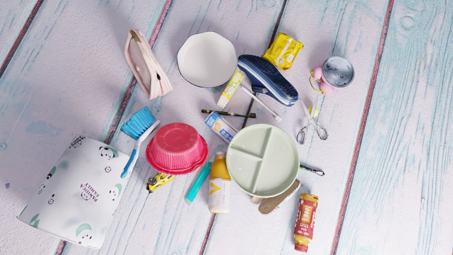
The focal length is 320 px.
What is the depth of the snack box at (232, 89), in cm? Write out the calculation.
Edge pixels: (240, 72), (219, 106)
Actual span across the view ~ 13.0 cm
Apparent span = sqrt((240 - 219)**2 + (106 - 72)**2) = 40 px
Depth = focal length * actual span / apparent span = 320 * 13.0 / 40 = 104.0 cm
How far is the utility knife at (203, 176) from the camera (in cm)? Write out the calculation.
Edge pixels: (220, 144), (187, 203)
Actual span across the view ~ 21.6 cm
Apparent span = sqrt((220 - 187)**2 + (203 - 144)**2) = 68 px
Depth = focal length * actual span / apparent span = 320 * 21.6 / 68 = 101.6 cm
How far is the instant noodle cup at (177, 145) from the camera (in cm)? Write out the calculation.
Edge pixels: (145, 150), (208, 150)
Actual span across the view ~ 18.9 cm
Apparent span = 208 - 145 = 63 px
Depth = focal length * actual span / apparent span = 320 * 18.9 / 63 = 96.0 cm
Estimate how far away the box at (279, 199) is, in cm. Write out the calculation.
Edge pixels: (252, 202), (300, 183)
Actual span across the view ~ 16.3 cm
Apparent span = sqrt((300 - 252)**2 + (202 - 183)**2) = 52 px
Depth = focal length * actual span / apparent span = 320 * 16.3 / 52 = 100.3 cm
